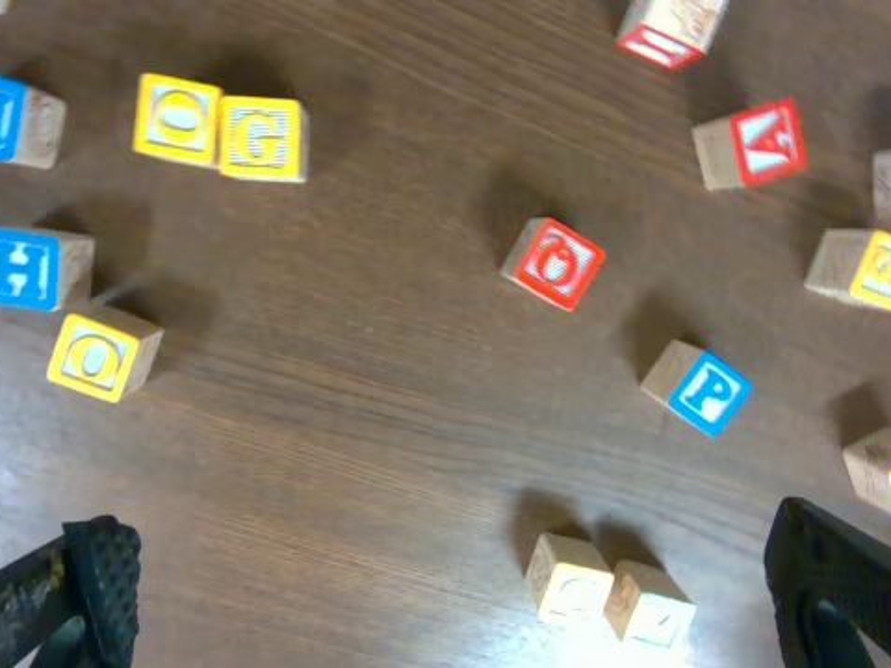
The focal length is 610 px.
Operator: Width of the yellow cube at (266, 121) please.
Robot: About 33 millimetres.
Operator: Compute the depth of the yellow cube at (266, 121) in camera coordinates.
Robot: About 240 millimetres.
